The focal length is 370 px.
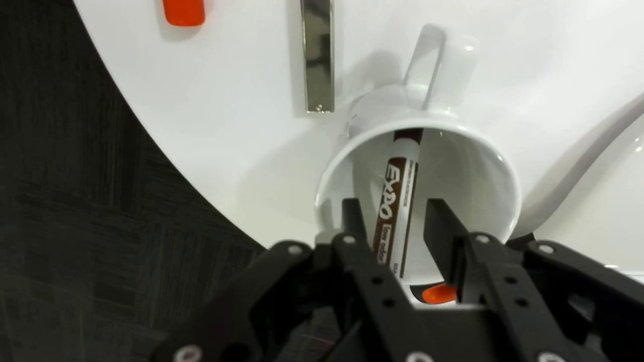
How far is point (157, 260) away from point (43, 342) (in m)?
0.88

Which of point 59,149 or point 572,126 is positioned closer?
point 572,126

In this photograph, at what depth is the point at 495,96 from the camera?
0.757 ft

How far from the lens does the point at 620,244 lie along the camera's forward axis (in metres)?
0.26

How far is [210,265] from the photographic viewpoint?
1348 millimetres

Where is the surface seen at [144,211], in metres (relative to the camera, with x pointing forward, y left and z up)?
(1.238, 0.609, -0.097)

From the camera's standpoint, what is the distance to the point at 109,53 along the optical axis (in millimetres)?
229

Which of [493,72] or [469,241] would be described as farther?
[493,72]

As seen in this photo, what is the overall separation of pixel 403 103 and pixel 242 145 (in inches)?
5.03

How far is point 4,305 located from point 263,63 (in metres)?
1.98

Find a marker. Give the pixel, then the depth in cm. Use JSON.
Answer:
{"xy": [395, 206], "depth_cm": 17.1}

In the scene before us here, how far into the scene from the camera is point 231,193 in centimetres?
27.8

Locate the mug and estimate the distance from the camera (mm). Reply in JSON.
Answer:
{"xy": [473, 166], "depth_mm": 206}

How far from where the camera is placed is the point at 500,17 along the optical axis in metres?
0.21

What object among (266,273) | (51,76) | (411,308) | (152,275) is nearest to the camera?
(411,308)

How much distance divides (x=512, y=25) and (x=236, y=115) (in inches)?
6.88

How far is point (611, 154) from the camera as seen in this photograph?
0.777 feet

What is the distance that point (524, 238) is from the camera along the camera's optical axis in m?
0.27

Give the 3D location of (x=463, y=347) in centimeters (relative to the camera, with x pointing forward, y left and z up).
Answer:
(8.3, -3.1, -3.7)
